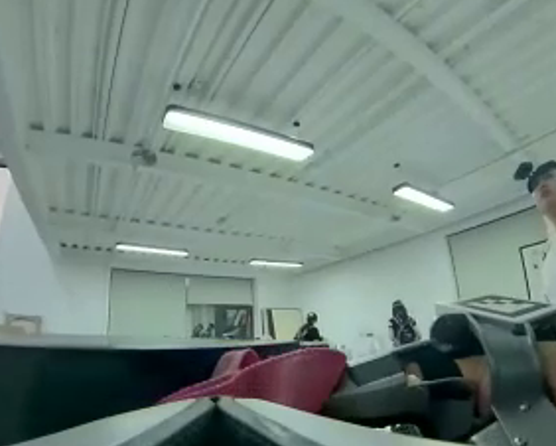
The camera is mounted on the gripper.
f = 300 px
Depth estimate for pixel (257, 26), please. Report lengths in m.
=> It's 1.719 m away.
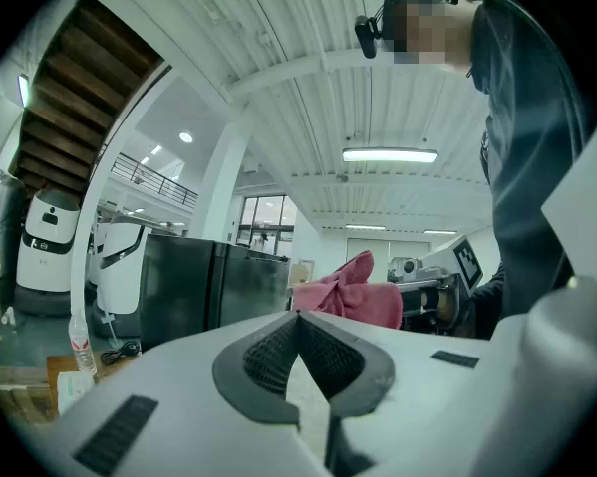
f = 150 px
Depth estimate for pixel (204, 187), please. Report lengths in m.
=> It's 1.279 m away.
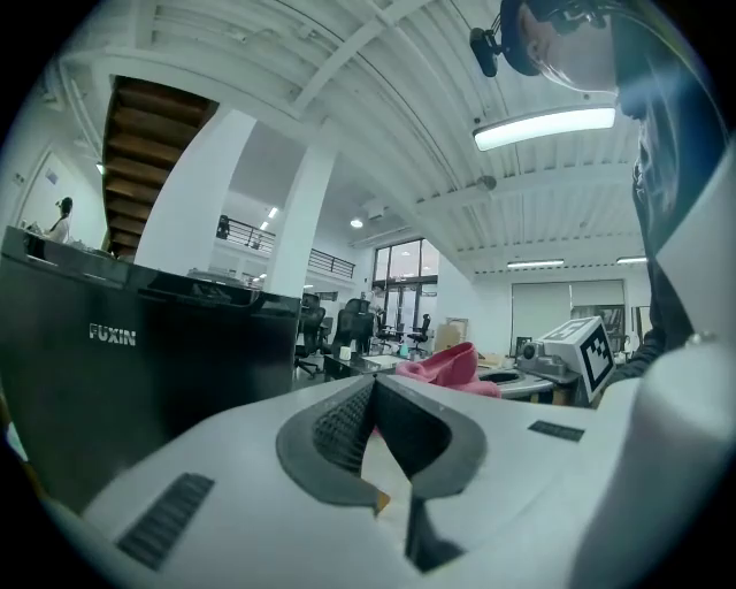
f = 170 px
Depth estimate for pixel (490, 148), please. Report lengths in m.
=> It's 1.015 m away.
